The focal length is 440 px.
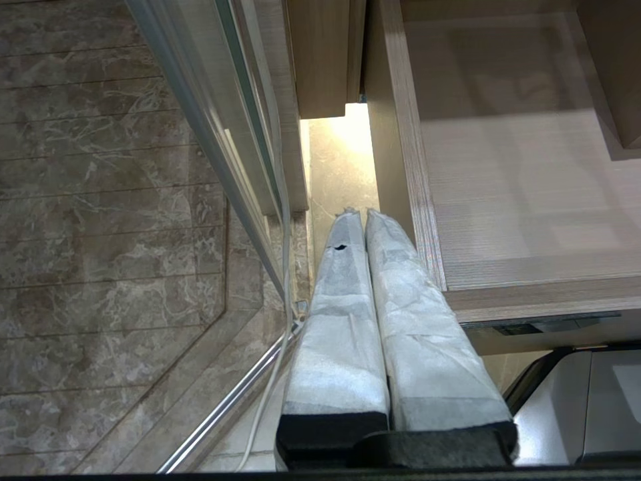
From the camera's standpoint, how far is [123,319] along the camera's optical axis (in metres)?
0.203

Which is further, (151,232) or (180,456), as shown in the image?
(151,232)

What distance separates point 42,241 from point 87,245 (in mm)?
22

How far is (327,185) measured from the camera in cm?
21.1

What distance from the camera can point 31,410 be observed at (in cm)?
19.0

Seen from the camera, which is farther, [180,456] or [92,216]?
[92,216]

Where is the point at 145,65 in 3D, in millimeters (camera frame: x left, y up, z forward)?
(99, 98, 248)

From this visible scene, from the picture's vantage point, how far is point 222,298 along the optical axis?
0.676ft

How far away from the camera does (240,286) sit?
208mm

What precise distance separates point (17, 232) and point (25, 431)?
9.4 cm

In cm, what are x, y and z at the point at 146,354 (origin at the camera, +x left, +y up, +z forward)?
(7.9, -5.2, 19.8)

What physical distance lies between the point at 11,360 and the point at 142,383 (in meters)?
0.061

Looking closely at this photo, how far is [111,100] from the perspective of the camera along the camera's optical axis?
24.1cm

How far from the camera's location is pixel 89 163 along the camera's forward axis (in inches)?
9.00

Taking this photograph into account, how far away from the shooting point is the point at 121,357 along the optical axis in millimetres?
197

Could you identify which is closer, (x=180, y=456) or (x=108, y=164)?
(x=180, y=456)

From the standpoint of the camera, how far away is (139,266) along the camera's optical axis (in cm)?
21.1

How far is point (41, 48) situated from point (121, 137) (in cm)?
7.9

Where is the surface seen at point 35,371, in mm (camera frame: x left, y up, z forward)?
(128, -59, 195)

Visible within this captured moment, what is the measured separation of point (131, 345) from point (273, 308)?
6.7 cm

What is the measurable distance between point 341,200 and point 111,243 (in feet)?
0.376
